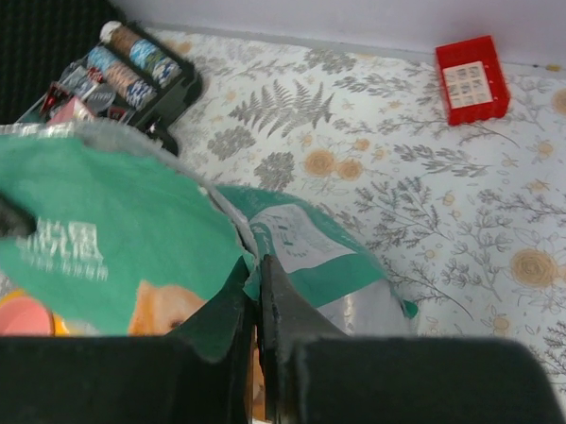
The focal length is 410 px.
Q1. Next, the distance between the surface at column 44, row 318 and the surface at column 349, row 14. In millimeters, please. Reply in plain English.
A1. Straight-line distance, the surface at column 44, row 318 to the surface at column 349, row 14: 577 millimetres.

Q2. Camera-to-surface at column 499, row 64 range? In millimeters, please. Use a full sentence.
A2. The surface at column 499, row 64 sits 484 millimetres from the camera.

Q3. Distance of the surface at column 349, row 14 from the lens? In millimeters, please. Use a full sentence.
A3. The camera's distance to the surface at column 349, row 14 comes out to 565 millimetres.

